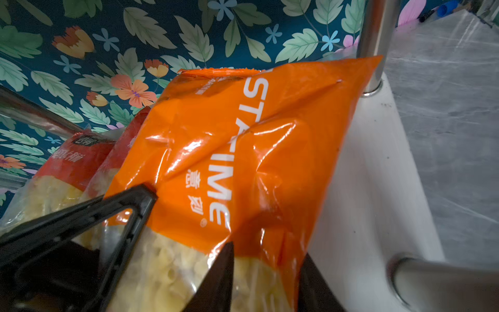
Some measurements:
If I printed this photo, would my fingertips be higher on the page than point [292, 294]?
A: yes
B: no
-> A
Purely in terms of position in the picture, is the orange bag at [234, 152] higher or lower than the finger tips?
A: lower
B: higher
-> B
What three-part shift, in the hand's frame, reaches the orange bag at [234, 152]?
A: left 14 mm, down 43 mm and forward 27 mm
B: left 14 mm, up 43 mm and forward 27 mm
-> B
